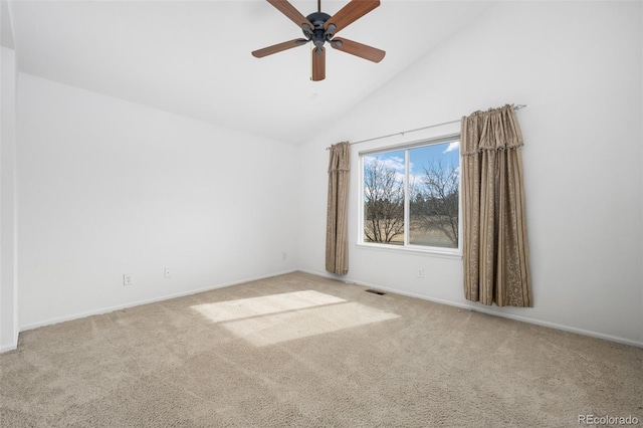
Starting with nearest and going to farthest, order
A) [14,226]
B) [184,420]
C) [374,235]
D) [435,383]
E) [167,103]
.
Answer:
1. [184,420]
2. [435,383]
3. [14,226]
4. [167,103]
5. [374,235]

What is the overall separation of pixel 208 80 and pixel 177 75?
32 centimetres

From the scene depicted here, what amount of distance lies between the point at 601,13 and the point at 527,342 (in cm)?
302

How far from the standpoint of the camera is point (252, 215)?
14.6 feet

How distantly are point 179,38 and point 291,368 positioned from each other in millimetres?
3025

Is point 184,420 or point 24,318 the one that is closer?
point 184,420

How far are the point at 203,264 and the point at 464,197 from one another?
353cm

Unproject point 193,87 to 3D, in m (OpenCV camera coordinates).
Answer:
(-1.50, -1.48, 3.17)

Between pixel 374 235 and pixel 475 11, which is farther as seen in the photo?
pixel 374 235

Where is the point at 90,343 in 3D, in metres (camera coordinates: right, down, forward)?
(-1.96, 1.10, 2.29)

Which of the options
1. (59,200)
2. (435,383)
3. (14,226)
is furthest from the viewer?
(59,200)

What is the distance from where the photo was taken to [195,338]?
2.41 m

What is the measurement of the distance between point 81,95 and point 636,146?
5.29 metres

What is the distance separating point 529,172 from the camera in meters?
2.78

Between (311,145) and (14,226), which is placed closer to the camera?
(14,226)

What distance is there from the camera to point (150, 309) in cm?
306

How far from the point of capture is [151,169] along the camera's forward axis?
3.33 m

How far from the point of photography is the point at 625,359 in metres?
2.09

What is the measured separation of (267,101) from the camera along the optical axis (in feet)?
12.2

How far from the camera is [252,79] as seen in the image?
3.24 meters

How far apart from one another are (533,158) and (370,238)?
2297 mm

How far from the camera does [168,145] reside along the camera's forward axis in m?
3.49

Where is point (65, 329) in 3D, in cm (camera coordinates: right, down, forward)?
(-241, 108, 254)
